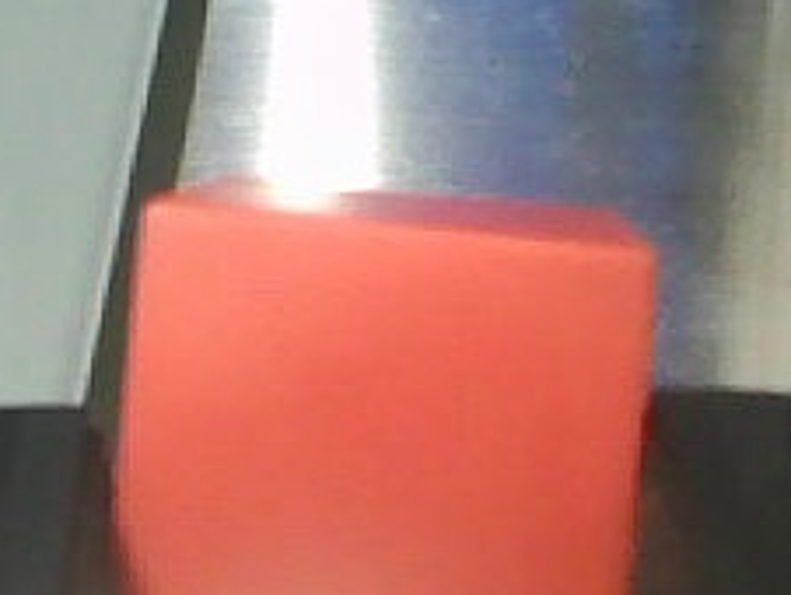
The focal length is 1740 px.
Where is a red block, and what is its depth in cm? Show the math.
Pixel: (386, 393)
Edges: (121, 453), (634, 494)
Apparent span = sqrt((634 - 121)**2 + (494 - 453)**2) = 515 px
Physical span ~ 3.1 cm
Distance = focal length * physical span / apparent span = 1740 * 3.1 / 515 = 10.5 cm
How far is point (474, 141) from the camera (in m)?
0.335
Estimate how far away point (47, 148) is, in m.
0.334
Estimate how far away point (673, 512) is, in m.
0.101
